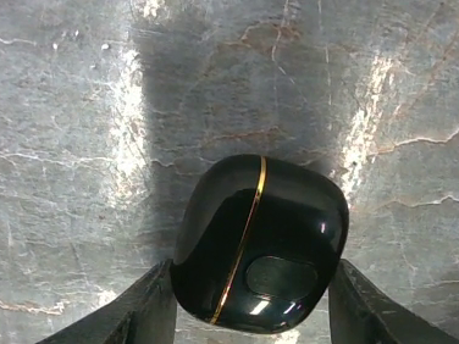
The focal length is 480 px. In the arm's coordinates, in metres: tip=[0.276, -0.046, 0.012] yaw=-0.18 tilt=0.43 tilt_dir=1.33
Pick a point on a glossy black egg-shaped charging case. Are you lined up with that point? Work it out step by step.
Glossy black egg-shaped charging case: pixel (261, 237)
Going straight down, the gripper lands at: (254, 271)
Offset right in the image ≈ 0.002 m
Offset up in the image ≈ 0.022 m
Image right, in the arm's axes = (cos(yaw), sin(yaw)) = (cos(-0.18), sin(-0.18)) = (0.984, -0.179)
Image up, in the arm's axes = (-sin(yaw), cos(yaw)) = (0.179, 0.984)
Move = offset right × image right + offset up × image up = 0.002 × (0.984, -0.179) + 0.022 × (0.179, 0.984) = (0.006, 0.021) m
Target = tip + move = (0.276, -0.046) + (0.006, 0.021) = (0.282, -0.025) m
Length of the move = √(0.006² + 0.021²) = 0.022 m
Lined up (within 0.02 m)? 0.022 ≥ 0.02, so no
